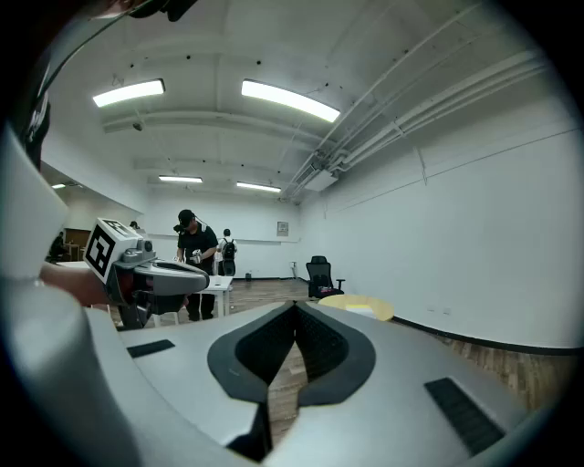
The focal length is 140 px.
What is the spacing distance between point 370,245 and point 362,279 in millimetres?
677

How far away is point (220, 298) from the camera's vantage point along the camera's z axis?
1229 millimetres

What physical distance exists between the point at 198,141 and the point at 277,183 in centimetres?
243.9

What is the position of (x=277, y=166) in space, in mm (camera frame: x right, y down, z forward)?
(-472, -1849, 3403)

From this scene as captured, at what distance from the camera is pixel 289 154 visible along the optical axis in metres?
3.060

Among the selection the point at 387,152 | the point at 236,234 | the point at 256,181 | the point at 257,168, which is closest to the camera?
the point at 387,152

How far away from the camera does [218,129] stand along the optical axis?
79.95 inches

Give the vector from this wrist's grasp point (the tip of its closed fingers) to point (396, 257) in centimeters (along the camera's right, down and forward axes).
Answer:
(159.1, 28.4, 177.1)

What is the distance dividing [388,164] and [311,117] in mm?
1633

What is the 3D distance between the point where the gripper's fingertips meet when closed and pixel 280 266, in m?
5.141

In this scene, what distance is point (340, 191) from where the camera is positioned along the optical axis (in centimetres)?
324.1

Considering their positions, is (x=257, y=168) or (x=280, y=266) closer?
(x=257, y=168)

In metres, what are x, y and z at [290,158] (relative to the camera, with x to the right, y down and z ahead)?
(-0.127, -1.962, 3.193)

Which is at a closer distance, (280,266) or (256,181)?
(256,181)

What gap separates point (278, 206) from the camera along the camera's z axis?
5.175 metres

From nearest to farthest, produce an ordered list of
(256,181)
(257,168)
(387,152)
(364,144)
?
1. (364,144)
2. (387,152)
3. (257,168)
4. (256,181)

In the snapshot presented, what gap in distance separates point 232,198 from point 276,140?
2915mm

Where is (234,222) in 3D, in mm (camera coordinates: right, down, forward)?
(-2126, -495, 4584)

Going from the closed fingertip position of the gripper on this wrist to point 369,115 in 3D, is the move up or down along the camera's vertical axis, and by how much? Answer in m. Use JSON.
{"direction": "up", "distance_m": 1.942}

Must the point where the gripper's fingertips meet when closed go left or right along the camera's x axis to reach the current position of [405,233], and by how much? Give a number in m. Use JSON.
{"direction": "right", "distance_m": 1.664}

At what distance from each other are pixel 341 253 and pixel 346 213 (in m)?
0.919

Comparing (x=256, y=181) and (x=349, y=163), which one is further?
(x=256, y=181)

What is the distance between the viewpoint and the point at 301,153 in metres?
3.026

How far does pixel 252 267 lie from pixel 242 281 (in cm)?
60.3

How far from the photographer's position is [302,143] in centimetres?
260.3

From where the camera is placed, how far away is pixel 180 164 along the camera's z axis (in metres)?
2.877

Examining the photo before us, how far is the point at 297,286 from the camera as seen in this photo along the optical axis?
4096 millimetres
